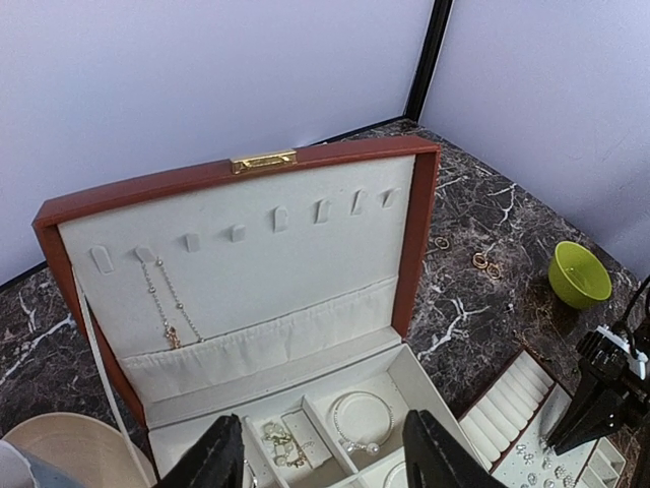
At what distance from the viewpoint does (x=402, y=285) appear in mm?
276

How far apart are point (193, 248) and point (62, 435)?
235 mm

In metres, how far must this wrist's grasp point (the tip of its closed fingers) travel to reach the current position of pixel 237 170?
0.118

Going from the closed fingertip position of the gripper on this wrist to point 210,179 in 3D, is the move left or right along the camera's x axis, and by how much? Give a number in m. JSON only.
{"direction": "left", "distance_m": 0.052}

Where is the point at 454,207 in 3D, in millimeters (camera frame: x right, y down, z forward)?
(227, -62, 541)

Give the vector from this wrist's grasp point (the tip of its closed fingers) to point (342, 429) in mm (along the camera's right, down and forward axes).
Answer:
(21, 109, 187)

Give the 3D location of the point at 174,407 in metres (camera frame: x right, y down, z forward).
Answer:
(-0.105, 0.120, 0.225)

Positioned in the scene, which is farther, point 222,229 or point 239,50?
point 239,50

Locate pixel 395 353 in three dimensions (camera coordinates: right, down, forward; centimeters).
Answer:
(7.0, 9.6, 29.5)

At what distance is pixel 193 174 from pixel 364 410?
0.253 metres

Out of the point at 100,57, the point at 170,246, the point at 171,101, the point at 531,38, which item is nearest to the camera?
the point at 170,246

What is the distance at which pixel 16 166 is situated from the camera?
0.945ft

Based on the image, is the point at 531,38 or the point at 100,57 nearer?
the point at 100,57

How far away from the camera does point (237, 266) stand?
20.3 cm

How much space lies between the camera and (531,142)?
0.640m

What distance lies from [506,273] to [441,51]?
560 mm

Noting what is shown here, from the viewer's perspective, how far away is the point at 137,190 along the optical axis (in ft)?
0.485

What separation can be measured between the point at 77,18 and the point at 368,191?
1.131ft

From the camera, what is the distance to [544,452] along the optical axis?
250 millimetres

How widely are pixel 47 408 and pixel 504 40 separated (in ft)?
3.113

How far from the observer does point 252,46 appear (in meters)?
0.428

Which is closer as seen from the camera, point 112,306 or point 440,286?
point 112,306

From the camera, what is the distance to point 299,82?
0.533 m

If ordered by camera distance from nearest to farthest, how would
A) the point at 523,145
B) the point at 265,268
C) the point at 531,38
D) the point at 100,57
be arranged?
1. the point at 265,268
2. the point at 100,57
3. the point at 531,38
4. the point at 523,145

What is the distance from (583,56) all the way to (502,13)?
193 mm

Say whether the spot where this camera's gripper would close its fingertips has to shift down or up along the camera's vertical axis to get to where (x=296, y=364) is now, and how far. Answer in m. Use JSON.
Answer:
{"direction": "down", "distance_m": 0.039}

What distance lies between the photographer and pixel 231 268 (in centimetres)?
20.3
